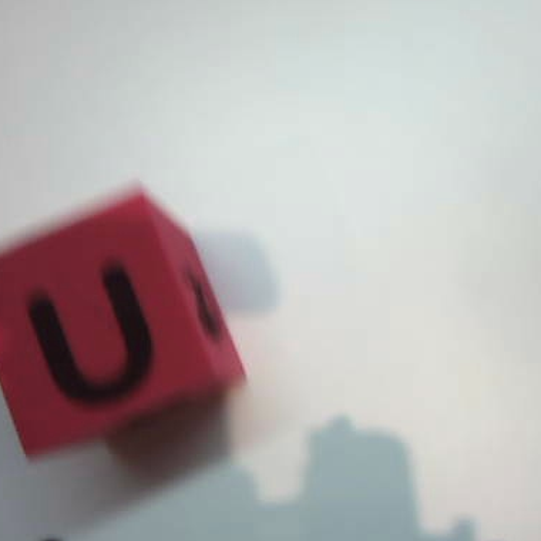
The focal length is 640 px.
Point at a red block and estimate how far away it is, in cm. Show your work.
Position in the image: (98, 313)
Edge pixels: (64, 224), (136, 416)
Size in the image = sqrt((136 - 64)^2 + (416 - 224)^2) = 205 px
Actual size: about 5.0 cm
Depth = focal length * actual size / size in the image = 640 * 5.0 / 205 = 15.6 cm
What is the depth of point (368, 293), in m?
0.206
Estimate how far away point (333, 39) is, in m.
0.209
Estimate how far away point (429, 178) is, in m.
0.207
